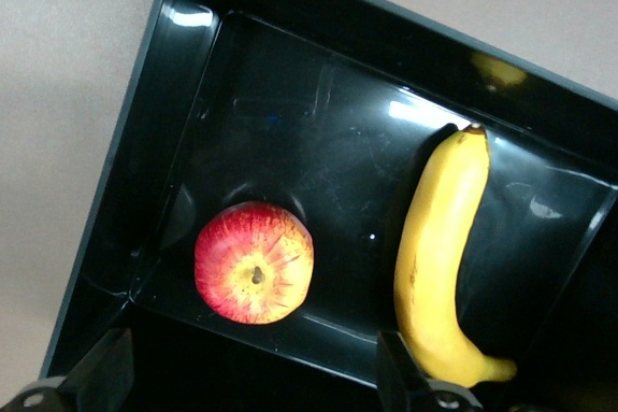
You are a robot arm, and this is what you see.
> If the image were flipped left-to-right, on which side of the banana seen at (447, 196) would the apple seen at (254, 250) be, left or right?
right
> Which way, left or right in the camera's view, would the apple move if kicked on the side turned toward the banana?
left
